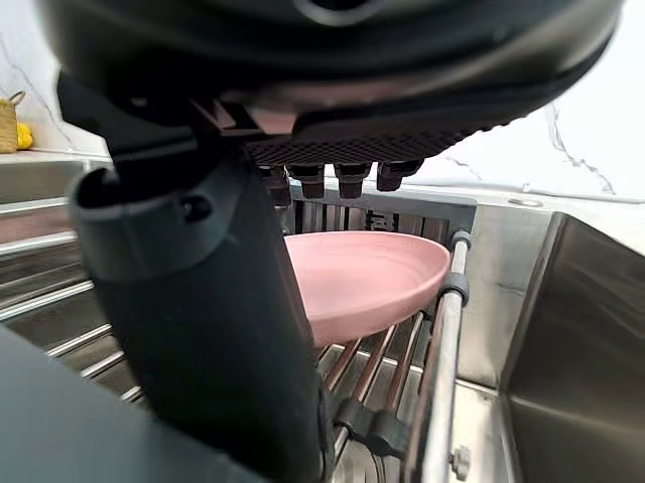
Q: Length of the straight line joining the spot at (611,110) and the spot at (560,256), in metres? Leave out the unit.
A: 0.229
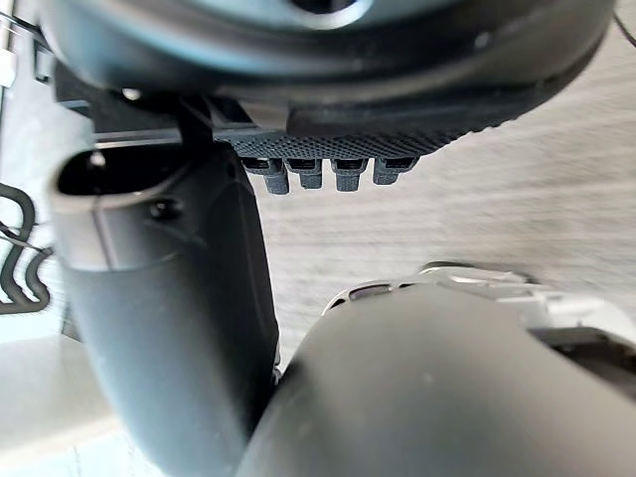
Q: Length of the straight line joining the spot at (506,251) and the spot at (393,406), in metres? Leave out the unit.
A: 0.613
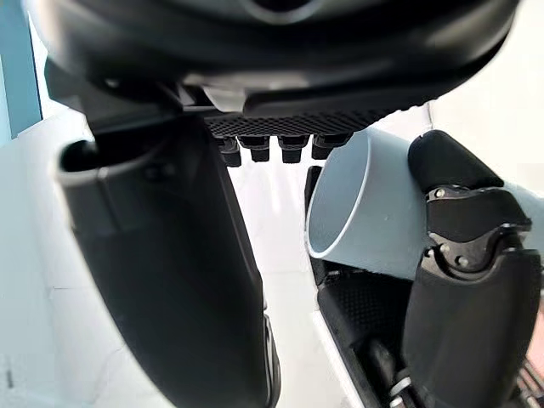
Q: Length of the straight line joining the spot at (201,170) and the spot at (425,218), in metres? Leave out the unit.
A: 0.110
